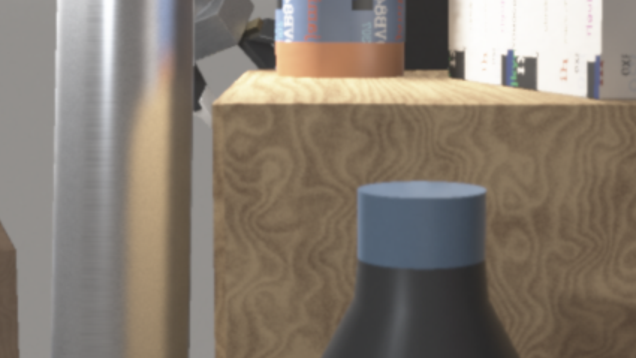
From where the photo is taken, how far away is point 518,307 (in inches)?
15.37

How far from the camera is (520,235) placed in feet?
1.272

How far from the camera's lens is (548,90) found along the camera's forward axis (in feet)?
1.468

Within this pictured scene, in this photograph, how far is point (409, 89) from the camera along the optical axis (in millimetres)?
473

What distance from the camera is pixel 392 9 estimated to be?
560mm

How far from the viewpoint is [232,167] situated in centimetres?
38.4

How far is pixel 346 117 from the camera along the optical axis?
15.08 inches

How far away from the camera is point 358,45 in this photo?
552mm
